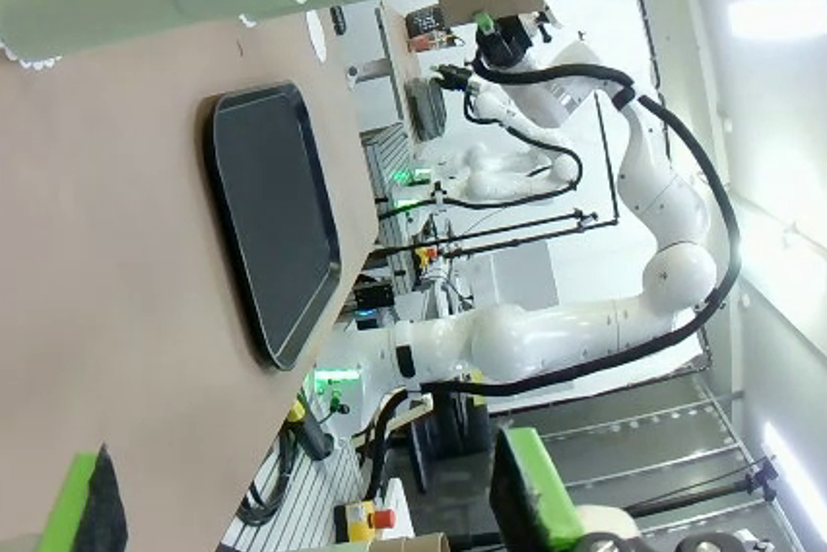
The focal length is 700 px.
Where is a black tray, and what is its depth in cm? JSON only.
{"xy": [261, 156], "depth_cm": 75.2}
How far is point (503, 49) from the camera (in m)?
1.111
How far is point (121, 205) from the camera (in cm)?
44.4
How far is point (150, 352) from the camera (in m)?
0.442
